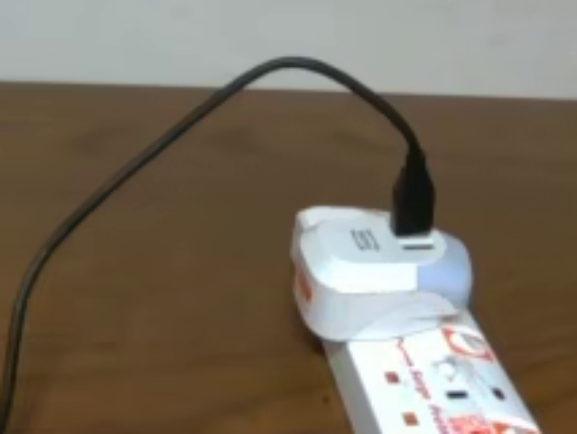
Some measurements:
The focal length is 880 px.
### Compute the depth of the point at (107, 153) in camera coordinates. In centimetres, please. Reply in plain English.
The point at (107, 153) is at a depth of 51.3 centimetres.

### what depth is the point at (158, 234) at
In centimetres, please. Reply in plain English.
In camera coordinates, the point at (158, 234) has a depth of 44.4 centimetres.

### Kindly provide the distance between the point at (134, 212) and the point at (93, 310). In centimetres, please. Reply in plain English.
The estimated distance from the point at (93, 310) to the point at (134, 212) is 8.6 centimetres.

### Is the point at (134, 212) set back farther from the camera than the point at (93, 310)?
Yep.

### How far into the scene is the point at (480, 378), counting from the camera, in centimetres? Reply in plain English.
Measured from the camera, the point at (480, 378) is 33.4 centimetres away.

